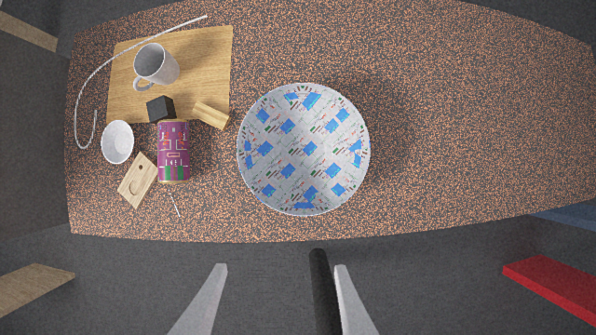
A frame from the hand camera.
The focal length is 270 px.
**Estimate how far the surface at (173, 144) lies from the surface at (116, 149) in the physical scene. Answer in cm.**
about 19.1 cm

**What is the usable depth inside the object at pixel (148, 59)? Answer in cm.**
about 8.2 cm

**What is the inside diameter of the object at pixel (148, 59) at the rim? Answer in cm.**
about 6.9 cm

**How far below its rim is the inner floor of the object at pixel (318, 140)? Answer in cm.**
about 9.5 cm

